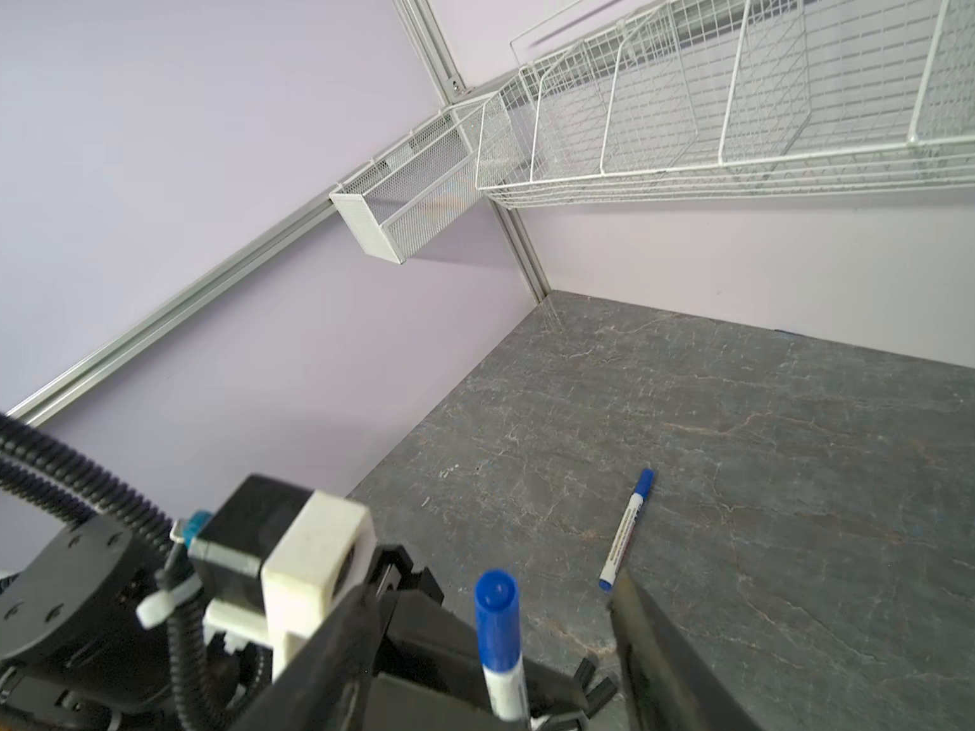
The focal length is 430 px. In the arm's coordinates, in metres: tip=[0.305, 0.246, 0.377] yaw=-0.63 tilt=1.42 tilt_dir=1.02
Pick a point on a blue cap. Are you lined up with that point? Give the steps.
Blue cap: pixel (498, 612)
Where the gripper would land, going straight down: below the picture
Offset right in the picture ≈ -0.010 m
Offset up in the picture ≈ 0.012 m
Picture right, in the arm's axes = (cos(yaw), sin(yaw)) = (cos(-0.63), sin(-0.63)) = (0.808, -0.589)
Picture up, in the arm's axes = (-sin(yaw), cos(yaw)) = (0.589, 0.808)
Move = offset right × picture right + offset up × picture up = -0.010 × (0.808, -0.589) + 0.012 × (0.589, 0.808) = (-0.001, 0.016) m
New position = tip + move = (0.305, 0.246) + (-0.001, 0.016) = (0.304, 0.262) m
Length of the move = √((-0.001)² + 0.016²) = 0.016 m
Lined up (within 0.02 m)? 0.016 < 0.02, so yes
